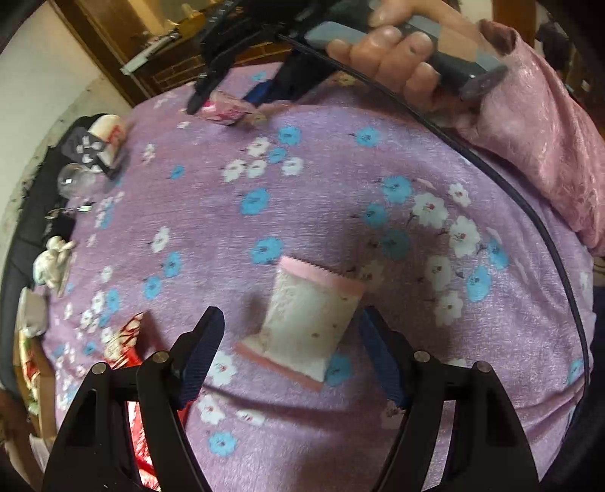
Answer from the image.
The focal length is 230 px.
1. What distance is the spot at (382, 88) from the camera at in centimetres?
about 11.3cm
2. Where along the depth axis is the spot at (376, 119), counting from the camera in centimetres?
about 18.8cm
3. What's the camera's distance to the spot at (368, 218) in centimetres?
about 15.5cm
